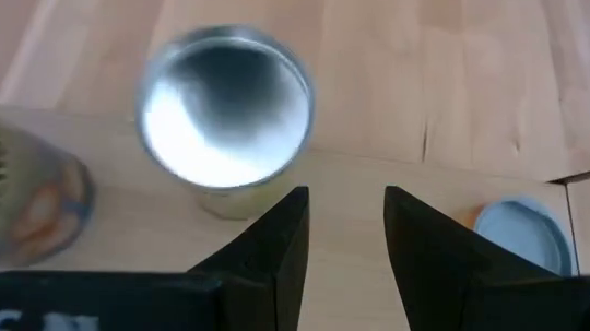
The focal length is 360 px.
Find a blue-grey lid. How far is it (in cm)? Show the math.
Position in the image: (517, 223)
Opposite edges: (486, 206), (573, 252)
Apparent span = √((573 - 486)² + (252 - 206)²) = 98 px
Real span ≈ 5.7 cm
Distance = focal length · real span / apparent span = 360 · 5.7 / 98 = 20.9 cm
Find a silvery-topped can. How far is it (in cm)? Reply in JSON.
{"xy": [225, 108], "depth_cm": 13.1}
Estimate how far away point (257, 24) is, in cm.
31.4
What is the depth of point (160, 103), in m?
0.13
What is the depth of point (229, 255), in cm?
6.4
